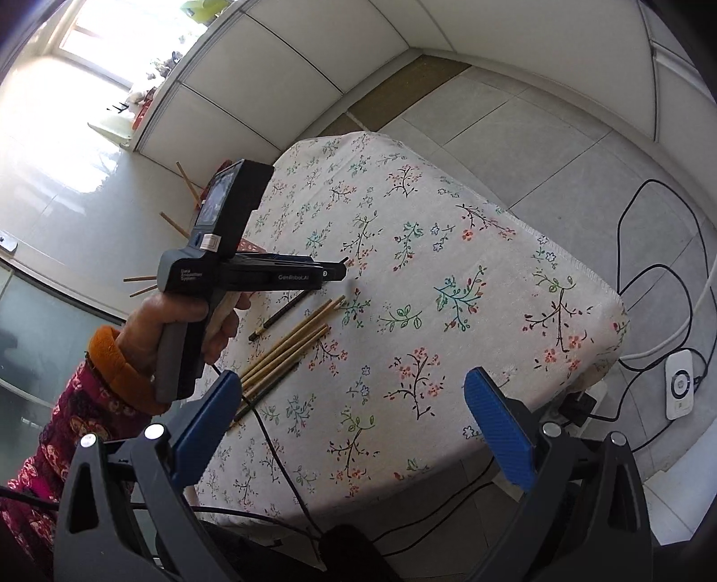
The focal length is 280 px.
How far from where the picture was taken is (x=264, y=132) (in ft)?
3.472

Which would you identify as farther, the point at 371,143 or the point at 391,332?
the point at 371,143

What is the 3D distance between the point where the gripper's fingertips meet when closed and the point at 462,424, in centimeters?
10.4

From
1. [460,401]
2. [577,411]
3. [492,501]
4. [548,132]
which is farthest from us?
[548,132]

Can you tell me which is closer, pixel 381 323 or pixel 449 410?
pixel 449 410

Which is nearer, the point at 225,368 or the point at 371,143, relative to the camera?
the point at 371,143

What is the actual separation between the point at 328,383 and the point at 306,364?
0.043 m

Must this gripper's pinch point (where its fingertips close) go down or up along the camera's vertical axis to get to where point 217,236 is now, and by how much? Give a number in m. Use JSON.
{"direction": "up", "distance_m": 0.082}

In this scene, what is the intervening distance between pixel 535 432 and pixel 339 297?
0.243 metres

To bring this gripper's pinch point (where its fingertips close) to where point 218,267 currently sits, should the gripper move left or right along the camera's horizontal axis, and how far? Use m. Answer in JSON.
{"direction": "left", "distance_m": 0.100}

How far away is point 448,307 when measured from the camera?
0.211 metres

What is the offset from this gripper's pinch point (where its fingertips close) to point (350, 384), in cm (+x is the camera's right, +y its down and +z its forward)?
(-0.4, 4.5, 11.8)

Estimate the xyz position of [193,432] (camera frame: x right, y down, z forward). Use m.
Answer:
(-0.051, 0.043, 0.069)

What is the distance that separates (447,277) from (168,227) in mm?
1079

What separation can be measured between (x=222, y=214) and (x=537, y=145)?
0.640m

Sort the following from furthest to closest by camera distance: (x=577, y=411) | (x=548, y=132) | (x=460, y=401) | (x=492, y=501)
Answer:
1. (x=548, y=132)
2. (x=492, y=501)
3. (x=577, y=411)
4. (x=460, y=401)

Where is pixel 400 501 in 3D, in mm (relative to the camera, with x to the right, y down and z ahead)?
(87, 379, 401)

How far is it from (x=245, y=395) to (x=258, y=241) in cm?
28.6

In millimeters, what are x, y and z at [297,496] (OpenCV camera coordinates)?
(-61, 216, 236)

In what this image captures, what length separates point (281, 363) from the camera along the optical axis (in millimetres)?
315

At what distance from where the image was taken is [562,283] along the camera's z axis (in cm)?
16.0

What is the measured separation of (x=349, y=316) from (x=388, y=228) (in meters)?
0.101

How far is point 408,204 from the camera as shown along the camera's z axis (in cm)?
27.8

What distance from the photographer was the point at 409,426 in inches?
7.74

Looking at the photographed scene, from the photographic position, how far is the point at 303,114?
1047 millimetres

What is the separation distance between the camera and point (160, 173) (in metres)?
0.966

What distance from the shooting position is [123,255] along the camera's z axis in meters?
0.661
